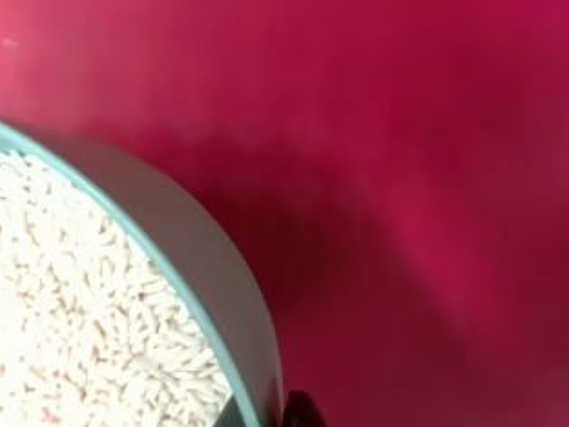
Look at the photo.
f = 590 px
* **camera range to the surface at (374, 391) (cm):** 19.7
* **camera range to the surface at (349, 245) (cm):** 18.6
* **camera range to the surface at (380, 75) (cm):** 17.6
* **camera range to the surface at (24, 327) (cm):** 10.8
